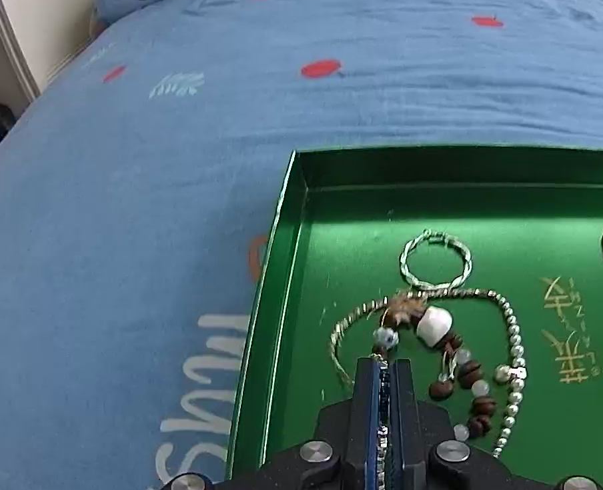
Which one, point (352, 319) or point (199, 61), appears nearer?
point (352, 319)

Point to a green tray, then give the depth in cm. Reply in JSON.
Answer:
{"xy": [540, 221], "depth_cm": 21.9}

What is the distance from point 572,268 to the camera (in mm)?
195

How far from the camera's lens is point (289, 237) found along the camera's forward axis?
23.4 centimetres

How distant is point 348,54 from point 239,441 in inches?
15.97

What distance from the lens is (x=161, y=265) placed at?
0.267 metres

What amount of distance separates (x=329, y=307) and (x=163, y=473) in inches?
4.92

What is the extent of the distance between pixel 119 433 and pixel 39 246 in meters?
0.220

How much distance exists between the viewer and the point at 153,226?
0.973 feet

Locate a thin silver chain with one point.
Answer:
(381, 468)

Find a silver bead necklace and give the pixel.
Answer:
(515, 341)

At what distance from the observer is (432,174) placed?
0.250 meters

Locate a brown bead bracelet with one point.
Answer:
[457, 375]

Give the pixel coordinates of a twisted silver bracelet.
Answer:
[436, 259]

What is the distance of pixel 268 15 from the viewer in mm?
594

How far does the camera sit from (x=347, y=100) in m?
0.355

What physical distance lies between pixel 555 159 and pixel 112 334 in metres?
0.304

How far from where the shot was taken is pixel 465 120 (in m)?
0.306

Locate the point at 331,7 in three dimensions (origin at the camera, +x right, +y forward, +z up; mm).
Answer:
(30, 569, 374)

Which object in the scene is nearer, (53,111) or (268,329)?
(268,329)

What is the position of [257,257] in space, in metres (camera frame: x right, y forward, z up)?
(-0.027, 0.252, -0.007)

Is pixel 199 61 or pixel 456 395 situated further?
pixel 199 61
